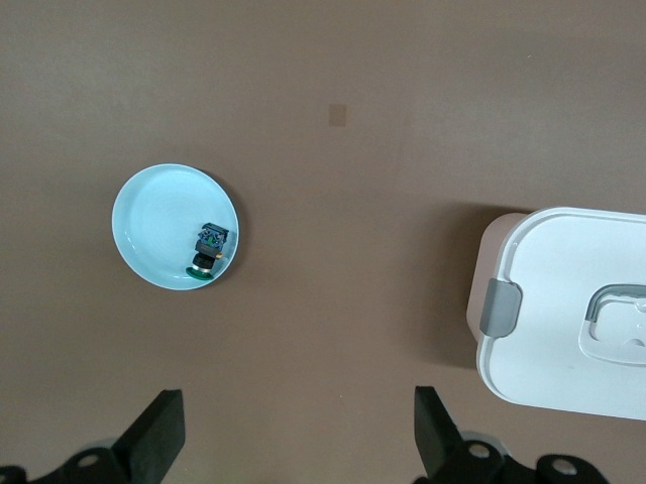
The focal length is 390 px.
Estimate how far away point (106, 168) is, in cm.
55.7
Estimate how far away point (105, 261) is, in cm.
58.9
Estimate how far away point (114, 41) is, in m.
0.52
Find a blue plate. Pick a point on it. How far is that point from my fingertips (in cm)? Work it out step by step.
Where the fingertips would meet: at (301, 394), depth ≈ 16.4 cm
Blue plate: at (152, 223), depth ≈ 56.7 cm
Ahead = object depth - fingertip depth = 56.7 - 16.4 = 40.3 cm
Right of the fingertips ≈ -24.2 cm
Down from the fingertips ≈ -9.6 cm
Total distance = sqrt(ahead^2 + right^2 + down^2) = sqrt(40.3^2 + (-24.2)^2 + (-9.6)^2) = 48.0 cm
